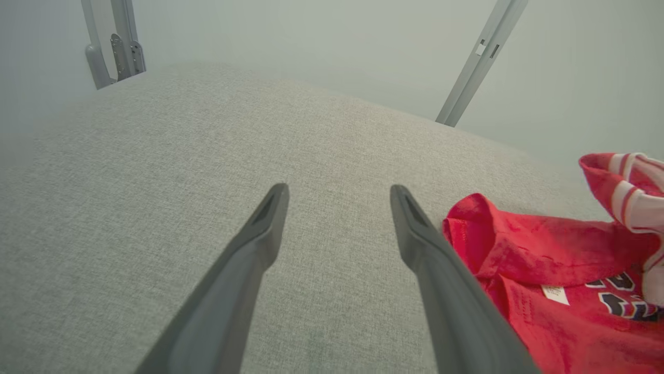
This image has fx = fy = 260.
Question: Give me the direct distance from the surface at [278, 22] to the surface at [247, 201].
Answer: ~659 millimeters

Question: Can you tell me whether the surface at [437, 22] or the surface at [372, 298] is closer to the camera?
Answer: the surface at [372, 298]

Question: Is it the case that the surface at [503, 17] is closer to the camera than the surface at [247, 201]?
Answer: no

